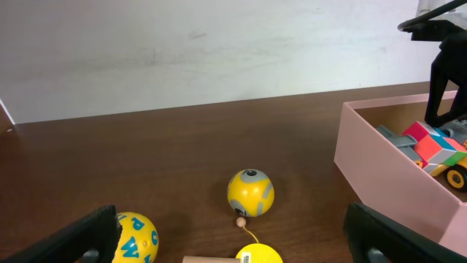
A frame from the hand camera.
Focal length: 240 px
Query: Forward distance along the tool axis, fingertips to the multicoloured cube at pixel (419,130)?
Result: ~0.194 meters
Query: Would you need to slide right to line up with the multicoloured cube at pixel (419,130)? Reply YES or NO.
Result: YES
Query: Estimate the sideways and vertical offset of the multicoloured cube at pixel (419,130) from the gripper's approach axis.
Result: 0.231 meters right, then 0.055 meters down
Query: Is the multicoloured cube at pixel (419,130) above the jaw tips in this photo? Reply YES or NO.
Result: YES
